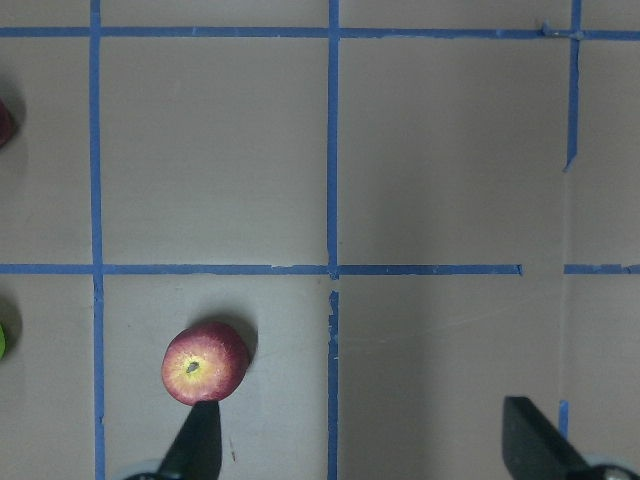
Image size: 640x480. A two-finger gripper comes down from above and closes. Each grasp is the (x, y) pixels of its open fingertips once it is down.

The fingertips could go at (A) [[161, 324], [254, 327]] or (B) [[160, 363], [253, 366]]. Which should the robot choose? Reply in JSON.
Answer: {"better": "B", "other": "slips"}

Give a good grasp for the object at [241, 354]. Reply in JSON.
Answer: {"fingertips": [[170, 331], [244, 388]]}

